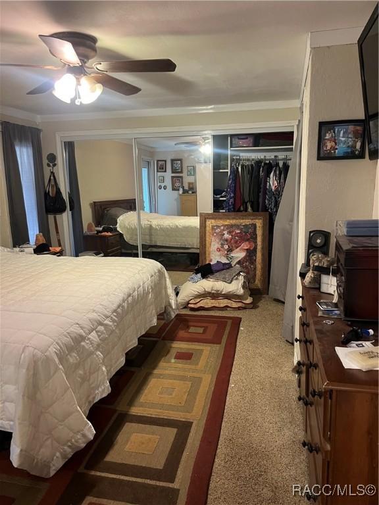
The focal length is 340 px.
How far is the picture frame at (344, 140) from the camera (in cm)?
210.5
